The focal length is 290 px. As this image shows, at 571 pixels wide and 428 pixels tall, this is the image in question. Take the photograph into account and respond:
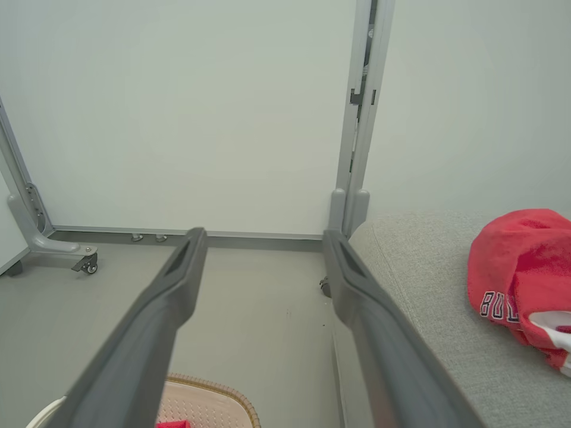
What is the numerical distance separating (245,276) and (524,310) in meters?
0.686

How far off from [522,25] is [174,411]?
1027 mm

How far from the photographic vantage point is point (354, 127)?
773mm

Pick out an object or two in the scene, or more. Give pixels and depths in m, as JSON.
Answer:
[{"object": "seat garment", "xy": [545, 279], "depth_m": 0.255}]

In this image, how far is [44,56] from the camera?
0.670 m

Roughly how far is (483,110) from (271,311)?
0.714m

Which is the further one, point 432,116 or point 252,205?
point 252,205

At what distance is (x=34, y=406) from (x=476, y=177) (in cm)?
114.8

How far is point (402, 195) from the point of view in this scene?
85.4 cm

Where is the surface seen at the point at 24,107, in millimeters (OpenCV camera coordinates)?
(-736, -302, 728)

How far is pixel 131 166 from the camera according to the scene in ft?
2.674

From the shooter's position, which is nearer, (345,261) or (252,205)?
(345,261)

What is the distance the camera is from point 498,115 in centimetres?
75.0

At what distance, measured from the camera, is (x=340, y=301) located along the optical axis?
90 mm

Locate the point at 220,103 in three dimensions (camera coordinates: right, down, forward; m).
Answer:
(-0.168, -0.287, 0.739)

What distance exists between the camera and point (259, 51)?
686 mm

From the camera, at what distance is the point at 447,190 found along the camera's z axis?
84.5cm

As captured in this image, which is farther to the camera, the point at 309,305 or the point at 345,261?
the point at 309,305
